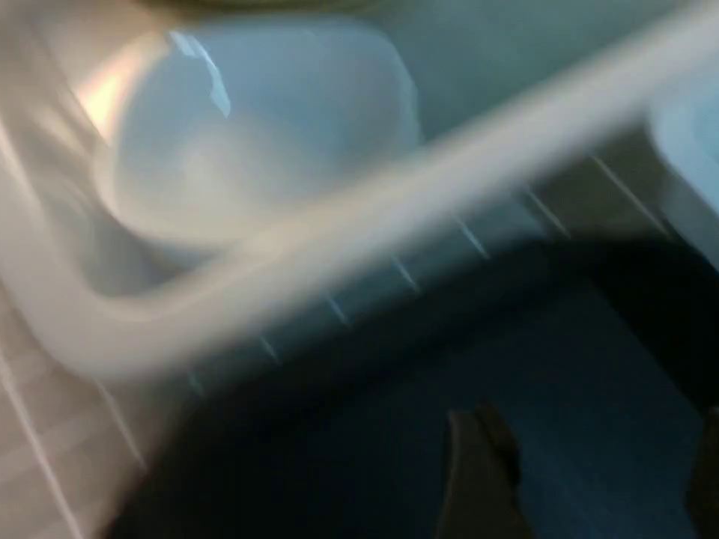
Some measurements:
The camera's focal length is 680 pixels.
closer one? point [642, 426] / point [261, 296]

Point [261, 296] is closer.

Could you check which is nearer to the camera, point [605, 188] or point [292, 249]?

Closer: point [292, 249]

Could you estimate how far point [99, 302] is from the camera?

I'd estimate 0.206 meters.

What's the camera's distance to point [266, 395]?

The camera is 0.337 meters from point [266, 395].

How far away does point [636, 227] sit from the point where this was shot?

The depth is 0.347 meters.

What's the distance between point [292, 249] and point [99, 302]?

I get 0.061 meters.

